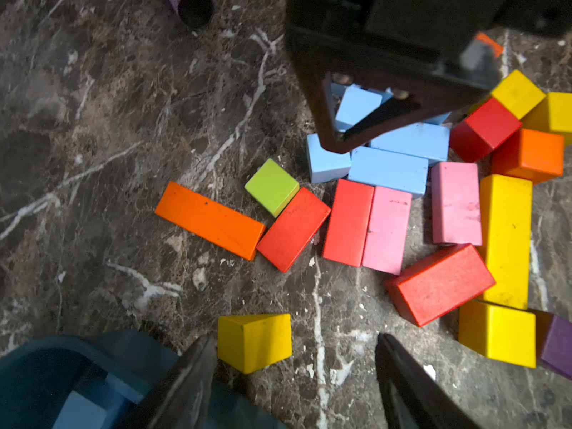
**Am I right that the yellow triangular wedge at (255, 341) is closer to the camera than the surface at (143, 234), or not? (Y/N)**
Y

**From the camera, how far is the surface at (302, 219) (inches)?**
7.4 inches

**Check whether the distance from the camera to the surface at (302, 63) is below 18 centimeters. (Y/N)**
Y

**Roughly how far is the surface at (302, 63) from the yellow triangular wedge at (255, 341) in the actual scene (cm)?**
15.9 centimeters

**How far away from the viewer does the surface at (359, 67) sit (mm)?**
72 millimeters

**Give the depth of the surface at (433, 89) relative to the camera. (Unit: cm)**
7.5 centimeters

